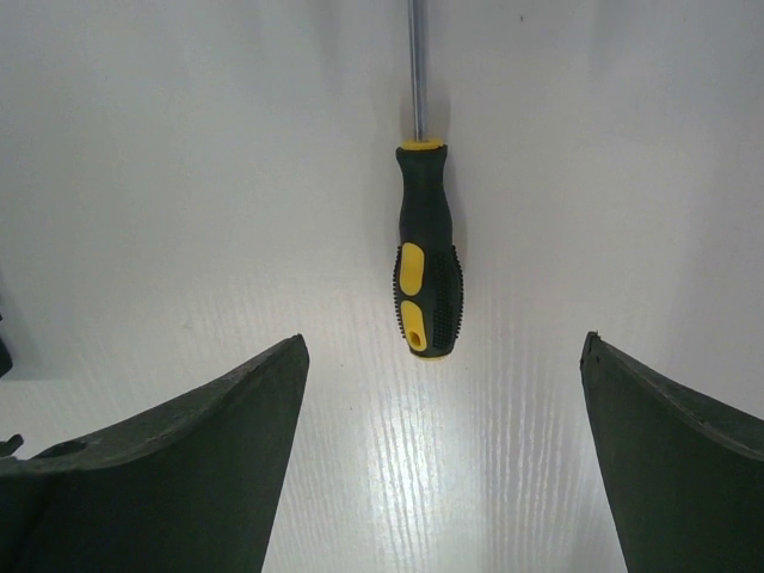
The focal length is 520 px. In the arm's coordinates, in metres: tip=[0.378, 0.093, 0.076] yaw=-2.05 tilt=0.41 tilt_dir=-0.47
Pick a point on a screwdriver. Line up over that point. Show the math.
Screwdriver: pixel (427, 269)
Spot straight below the gripper: (444, 278)
Offset right in the image ≈ -0.005 m
Offset up in the image ≈ 0.004 m
Image right, in the arm's axes = (cos(yaw), sin(yaw)) = (cos(-2.05), sin(-2.05)) = (-0.461, -0.887)
Image up, in the arm's axes = (-sin(yaw), cos(yaw)) = (0.887, -0.461)
Move = offset right × image right + offset up × image up = -0.005 × (-0.461, -0.887) + 0.004 × (0.887, -0.461) = (0.006, 0.003) m
Goal = tip + move = (0.378, 0.093) + (0.006, 0.003) = (0.384, 0.096) m
Distance to move = √(0.006² + 0.003²) = 0.007 m
Lined up to begin with (within 0.02 m)? 0.007 < 0.02, so yes
